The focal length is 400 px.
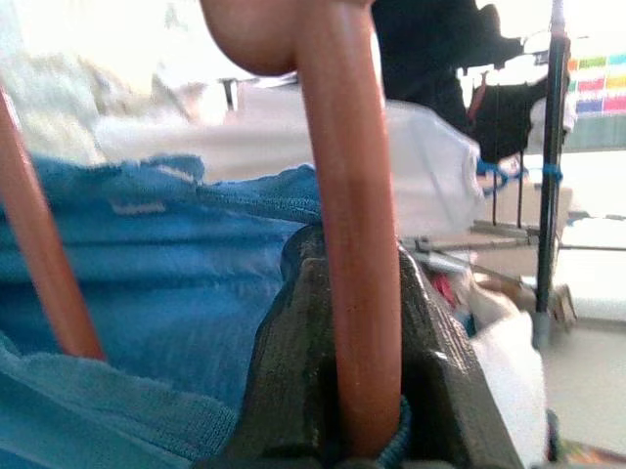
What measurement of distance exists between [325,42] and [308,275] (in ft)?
0.125

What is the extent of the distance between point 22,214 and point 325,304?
77 millimetres

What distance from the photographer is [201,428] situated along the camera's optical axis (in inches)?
2.99

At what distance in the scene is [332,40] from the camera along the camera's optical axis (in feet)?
0.205

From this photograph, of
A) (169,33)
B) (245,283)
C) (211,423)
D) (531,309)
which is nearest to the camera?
(211,423)

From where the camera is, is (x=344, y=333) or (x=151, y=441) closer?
(x=344, y=333)

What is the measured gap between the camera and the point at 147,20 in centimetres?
95.2

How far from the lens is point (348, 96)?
62mm

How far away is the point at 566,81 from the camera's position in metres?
0.582

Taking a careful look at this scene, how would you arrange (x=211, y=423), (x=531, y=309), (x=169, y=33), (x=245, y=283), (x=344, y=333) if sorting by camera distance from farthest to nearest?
(x=169, y=33)
(x=531, y=309)
(x=245, y=283)
(x=211, y=423)
(x=344, y=333)

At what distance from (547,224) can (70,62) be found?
3.087 ft

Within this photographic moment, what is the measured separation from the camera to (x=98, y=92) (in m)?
0.845

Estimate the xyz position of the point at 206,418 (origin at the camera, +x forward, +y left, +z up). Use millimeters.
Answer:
(77, 21, -36)

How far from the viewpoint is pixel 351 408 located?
5.7cm

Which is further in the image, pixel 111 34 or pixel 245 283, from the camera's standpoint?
pixel 111 34

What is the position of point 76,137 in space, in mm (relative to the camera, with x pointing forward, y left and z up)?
(806, 482, 195)

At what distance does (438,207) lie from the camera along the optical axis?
0.672m

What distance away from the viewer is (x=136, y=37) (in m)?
0.926

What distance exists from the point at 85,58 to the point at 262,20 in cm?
94.3

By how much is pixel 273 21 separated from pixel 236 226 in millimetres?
62

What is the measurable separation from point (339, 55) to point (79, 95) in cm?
92.5

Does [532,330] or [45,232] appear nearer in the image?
[45,232]

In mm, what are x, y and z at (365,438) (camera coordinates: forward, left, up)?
(57, -8, -30)
